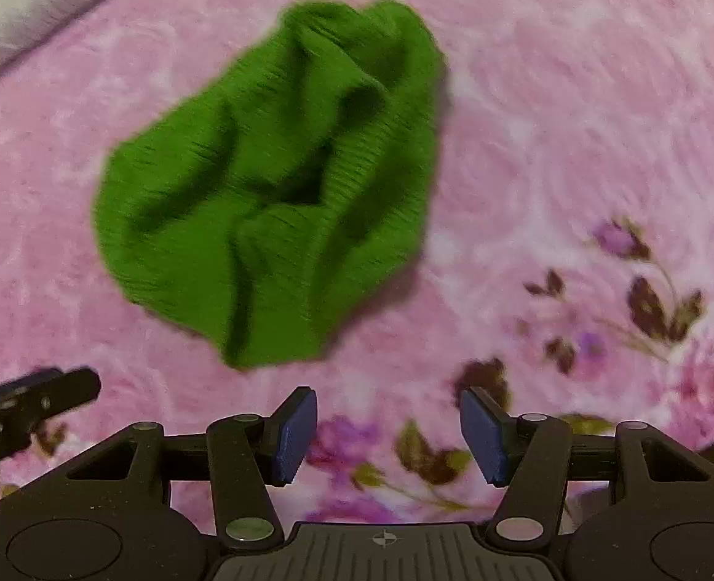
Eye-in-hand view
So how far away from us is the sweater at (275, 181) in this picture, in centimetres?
The depth is 33.0 centimetres.
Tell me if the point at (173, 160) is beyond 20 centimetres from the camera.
yes
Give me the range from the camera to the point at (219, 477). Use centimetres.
I'd say 7.2 centimetres.
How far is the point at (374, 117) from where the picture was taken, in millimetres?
The point at (374, 117) sits about 297 millimetres away.
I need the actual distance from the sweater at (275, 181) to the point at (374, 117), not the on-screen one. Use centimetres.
~8.8 centimetres
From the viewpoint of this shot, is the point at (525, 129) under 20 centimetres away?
no
